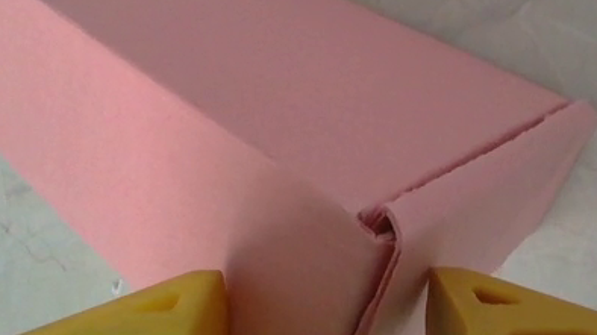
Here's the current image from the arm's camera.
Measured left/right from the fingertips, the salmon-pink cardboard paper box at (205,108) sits 2 cm to the left.
